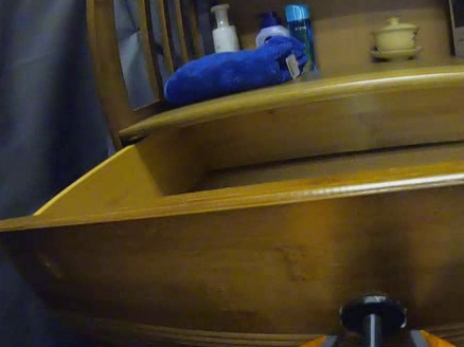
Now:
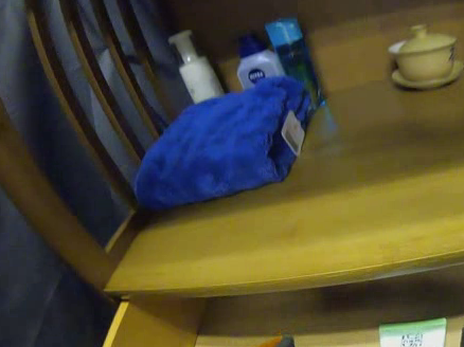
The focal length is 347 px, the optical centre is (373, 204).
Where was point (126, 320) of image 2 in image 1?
[127, 153]
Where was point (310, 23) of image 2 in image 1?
[316, 14]
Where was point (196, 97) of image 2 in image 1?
[220, 50]
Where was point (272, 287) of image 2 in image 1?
[258, 109]
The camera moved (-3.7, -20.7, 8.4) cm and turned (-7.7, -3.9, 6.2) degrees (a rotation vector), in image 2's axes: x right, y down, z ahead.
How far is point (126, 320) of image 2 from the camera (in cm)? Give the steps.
Same point in image 1: (127, 153)
Lens distortion: too large to triangulate
Estimated depth ≈ 25.0 cm
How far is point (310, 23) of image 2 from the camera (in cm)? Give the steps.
Same point in image 1: (316, 14)
Lens distortion: too large to triangulate
Estimated depth ≈ 52.6 cm
